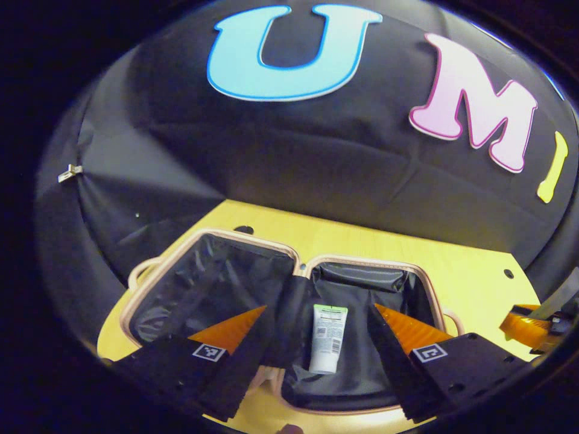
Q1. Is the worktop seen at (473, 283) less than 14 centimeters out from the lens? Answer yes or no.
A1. No

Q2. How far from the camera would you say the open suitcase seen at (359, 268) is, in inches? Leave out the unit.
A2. 12.7

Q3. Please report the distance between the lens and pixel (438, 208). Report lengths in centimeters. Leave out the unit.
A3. 36.6

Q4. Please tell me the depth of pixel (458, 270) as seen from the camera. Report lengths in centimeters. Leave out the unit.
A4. 35.1

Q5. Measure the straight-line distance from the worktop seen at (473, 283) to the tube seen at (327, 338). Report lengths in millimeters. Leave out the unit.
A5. 439

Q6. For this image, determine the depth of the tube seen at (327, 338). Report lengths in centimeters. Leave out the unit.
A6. 22.7

